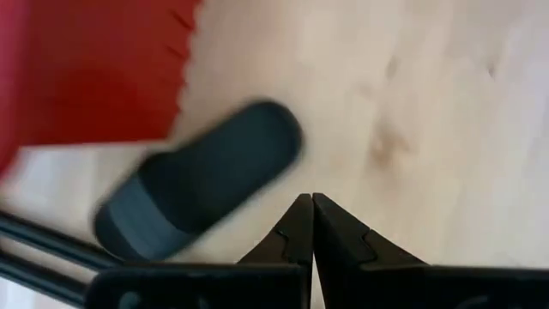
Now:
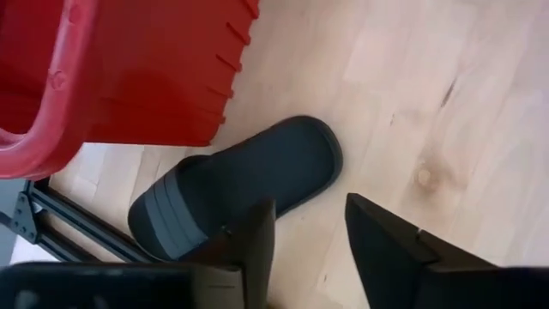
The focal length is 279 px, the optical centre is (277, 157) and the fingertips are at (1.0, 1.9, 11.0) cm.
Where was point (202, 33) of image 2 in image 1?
[145, 21]
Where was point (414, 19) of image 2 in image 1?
out of view
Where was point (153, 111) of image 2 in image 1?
[105, 108]
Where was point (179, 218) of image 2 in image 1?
[148, 218]
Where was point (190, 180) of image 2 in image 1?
[155, 177]
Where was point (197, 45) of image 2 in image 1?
[142, 35]
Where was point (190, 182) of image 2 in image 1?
[156, 179]
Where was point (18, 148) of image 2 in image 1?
out of view
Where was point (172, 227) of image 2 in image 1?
[142, 228]
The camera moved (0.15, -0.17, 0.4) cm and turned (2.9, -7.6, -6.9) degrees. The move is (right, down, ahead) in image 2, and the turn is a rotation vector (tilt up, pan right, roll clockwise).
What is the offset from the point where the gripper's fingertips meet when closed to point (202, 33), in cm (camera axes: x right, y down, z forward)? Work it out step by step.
Same point in image 1: (145, 21)
Lens distortion: small
Without the rotation = (145, 21) rotated by (-2.9, 7.6, 6.9) degrees = (205, 32)
Parallax in x = 205 - 202 = 3 px, too small to triangulate
Estimated depth ≈ 22.7 cm
Right of the camera = (x - centre x) × depth / focal length = (202 - 277) × 22.7 / 279 = -6.1 cm
Down from the camera = (y - centre y) × depth / focal length = (33 - 157) × 22.7 / 279 = -10.1 cm
From the fingertips = (right, down, depth) - fingertips = (-6.1, -10.1, 22.7) - (1.0, 1.9, 11.0) = (-7.1, -12.0, 11.7) cm
Between the fingers? no
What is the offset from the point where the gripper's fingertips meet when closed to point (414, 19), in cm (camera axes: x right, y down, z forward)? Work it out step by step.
Same point in image 1: out of view, so can't triangulate
Estimated depth ≈ 26.4 cm
Right of the camera ≈ 13.2 cm
Down from the camera ≈ -13.2 cm
From the fingertips = (right, down, depth) - fingertips = (13.2, -13.2, 26.4) - (1.0, 1.9, 11.0) = (12.2, -15.1, 15.4) cm
Between the fingers? no
